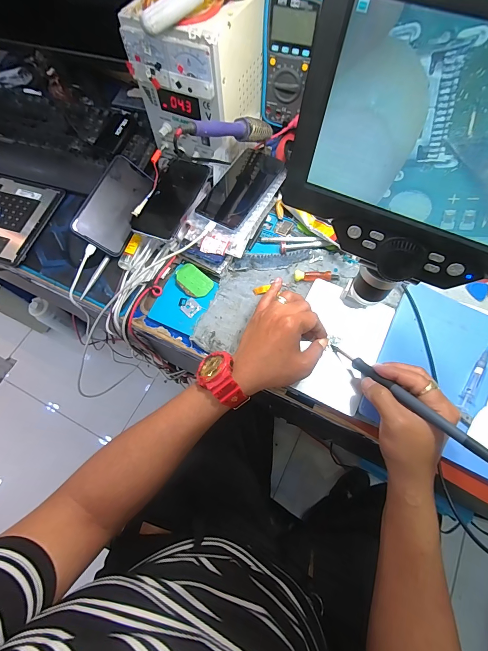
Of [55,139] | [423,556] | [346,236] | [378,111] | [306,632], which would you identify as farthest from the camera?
[55,139]

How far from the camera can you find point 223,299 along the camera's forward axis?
459 mm

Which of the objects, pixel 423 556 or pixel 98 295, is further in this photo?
pixel 98 295

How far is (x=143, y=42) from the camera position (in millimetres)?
406

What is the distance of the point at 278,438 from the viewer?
1127mm

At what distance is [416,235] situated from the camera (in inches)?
7.52

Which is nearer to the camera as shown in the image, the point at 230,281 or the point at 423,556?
the point at 423,556

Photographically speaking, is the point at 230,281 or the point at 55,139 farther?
the point at 55,139

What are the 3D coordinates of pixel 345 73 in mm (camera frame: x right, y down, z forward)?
(52, -128, 154)

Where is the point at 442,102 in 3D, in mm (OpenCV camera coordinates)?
(96, -108, 145)

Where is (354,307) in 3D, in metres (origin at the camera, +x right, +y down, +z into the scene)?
(0.158, -0.025, 0.429)

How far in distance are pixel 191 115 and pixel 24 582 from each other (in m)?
0.588

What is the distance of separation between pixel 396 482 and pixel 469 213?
27.7 cm

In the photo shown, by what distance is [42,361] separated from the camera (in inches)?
54.06

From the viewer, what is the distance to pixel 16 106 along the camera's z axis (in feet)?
2.019

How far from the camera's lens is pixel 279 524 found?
0.609m

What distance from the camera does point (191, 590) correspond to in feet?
1.129

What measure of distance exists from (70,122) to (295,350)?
0.609 meters

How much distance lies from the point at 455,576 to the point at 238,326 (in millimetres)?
1154

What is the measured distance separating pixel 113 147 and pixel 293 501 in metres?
1.113

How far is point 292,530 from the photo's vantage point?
609mm

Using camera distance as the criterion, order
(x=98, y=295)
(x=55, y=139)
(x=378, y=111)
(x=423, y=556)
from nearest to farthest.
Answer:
1. (x=378, y=111)
2. (x=423, y=556)
3. (x=98, y=295)
4. (x=55, y=139)

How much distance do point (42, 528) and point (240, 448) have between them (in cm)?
35.2
